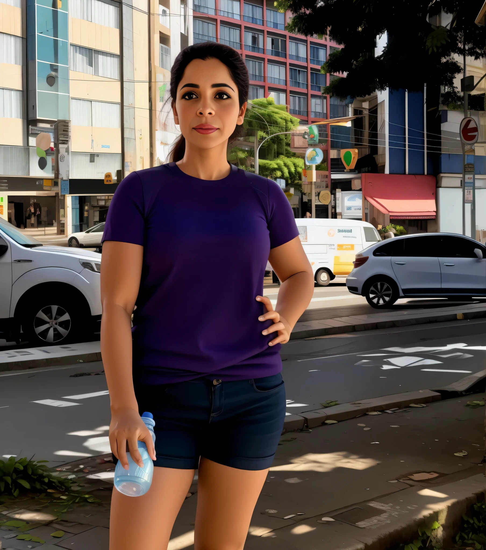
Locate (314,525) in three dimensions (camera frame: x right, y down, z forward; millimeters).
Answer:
(325, 1139, 3172)

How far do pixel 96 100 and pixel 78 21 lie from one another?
4223 mm

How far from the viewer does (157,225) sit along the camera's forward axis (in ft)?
5.78

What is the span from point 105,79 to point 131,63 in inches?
146

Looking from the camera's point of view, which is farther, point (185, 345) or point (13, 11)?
point (13, 11)

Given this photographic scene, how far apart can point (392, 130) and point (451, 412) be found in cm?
3354

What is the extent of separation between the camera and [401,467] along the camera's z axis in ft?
13.8

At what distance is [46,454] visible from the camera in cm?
467

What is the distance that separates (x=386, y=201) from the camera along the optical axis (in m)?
38.1

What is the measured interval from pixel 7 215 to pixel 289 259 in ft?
124

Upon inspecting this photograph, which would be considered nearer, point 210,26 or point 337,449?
point 337,449

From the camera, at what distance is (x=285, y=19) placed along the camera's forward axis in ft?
203

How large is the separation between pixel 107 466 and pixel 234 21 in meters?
64.3

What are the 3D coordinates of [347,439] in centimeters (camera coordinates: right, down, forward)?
(73, 115, 488)

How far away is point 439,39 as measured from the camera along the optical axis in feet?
28.1

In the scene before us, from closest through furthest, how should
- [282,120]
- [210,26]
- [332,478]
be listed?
[332,478] < [282,120] < [210,26]

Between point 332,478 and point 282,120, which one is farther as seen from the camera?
point 282,120

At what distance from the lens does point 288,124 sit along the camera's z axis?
47125mm

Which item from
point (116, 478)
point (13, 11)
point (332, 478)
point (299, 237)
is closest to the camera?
point (116, 478)

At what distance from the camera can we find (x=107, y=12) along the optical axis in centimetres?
3888

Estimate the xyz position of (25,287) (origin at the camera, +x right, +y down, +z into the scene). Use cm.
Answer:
(-284, 16, 911)

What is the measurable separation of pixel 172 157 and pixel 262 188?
0.30 meters

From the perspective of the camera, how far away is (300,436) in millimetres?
5012
